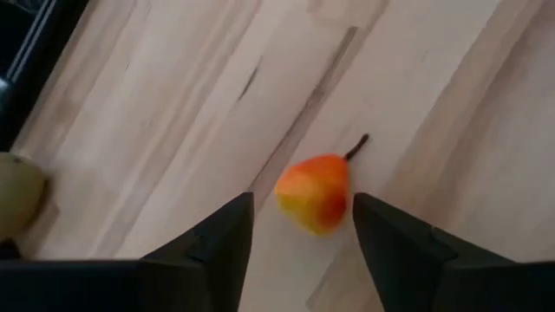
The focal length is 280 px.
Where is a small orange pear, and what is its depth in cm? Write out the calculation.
Pixel: (314, 191)
Edge pixels: (287, 168), (349, 186)
Apparent size = √((349 − 287)² + (186 − 168)²) = 65 px
Physical size ≈ 2.8 cm
Distance = focal length × physical size / apparent size = 280 × 2.8 / 65 = 12.1 cm
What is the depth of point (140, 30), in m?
0.208
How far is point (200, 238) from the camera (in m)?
0.069
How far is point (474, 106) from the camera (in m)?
0.112
